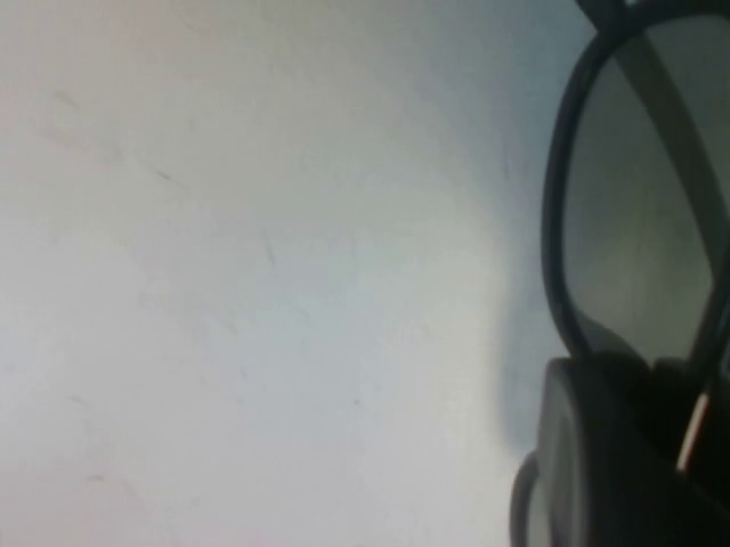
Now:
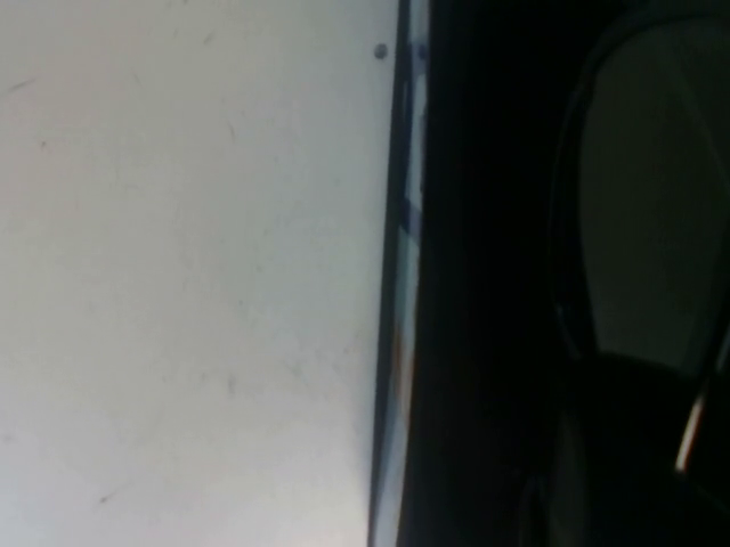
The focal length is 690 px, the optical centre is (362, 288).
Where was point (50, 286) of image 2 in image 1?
out of view
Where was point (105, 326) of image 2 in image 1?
out of view
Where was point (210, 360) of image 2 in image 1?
out of view
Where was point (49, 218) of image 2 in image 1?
out of view
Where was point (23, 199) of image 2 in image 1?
out of view
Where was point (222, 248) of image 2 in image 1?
out of view
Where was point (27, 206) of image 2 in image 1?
out of view
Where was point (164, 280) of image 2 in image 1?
out of view
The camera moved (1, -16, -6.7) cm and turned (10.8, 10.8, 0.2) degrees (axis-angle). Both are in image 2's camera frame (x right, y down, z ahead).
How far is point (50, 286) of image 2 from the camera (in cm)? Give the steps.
In image 1: out of view, so can't triangulate
Estimated depth: about 17.0 cm
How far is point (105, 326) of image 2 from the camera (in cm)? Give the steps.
In image 1: out of view, so can't triangulate
Estimated depth: about 17.3 cm
